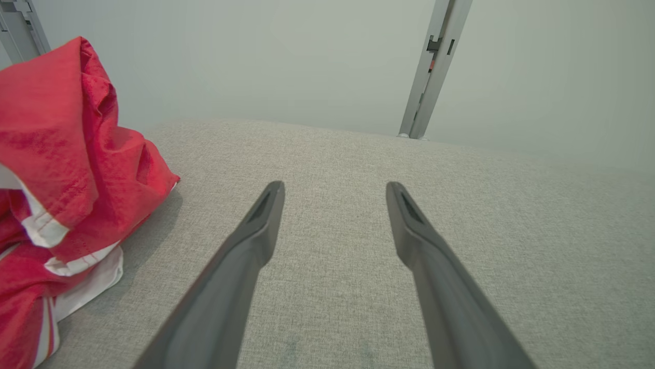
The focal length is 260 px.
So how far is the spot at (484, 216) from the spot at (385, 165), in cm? approx 12.9cm
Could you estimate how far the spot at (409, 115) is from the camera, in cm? The spot at (409, 115) sits about 70.1cm away.
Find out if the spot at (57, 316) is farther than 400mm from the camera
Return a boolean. False
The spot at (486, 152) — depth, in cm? 42.0cm.
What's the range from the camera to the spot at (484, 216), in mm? Around 278mm.
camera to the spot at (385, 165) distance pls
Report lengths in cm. It's roughly 34.1cm from the lens.
